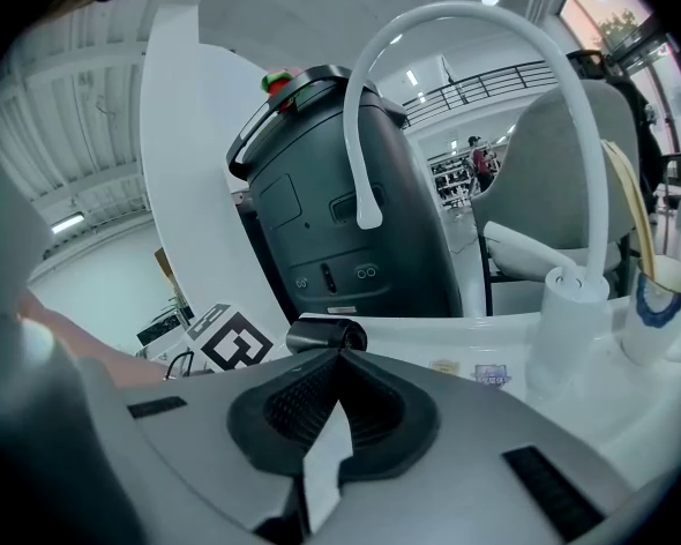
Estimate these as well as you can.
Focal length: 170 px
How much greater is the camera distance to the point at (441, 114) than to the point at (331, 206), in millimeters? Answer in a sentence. My estimate is 3004 mm.
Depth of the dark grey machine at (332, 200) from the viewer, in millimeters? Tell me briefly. Depth: 387 mm.
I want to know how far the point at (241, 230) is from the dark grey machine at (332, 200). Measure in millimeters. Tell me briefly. About 326 mm, straight-line.
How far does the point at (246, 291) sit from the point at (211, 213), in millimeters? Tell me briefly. 260 mm
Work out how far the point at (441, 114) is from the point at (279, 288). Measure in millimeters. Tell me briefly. Around 6090 mm.
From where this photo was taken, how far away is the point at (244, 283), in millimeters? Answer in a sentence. It's 503 mm away.
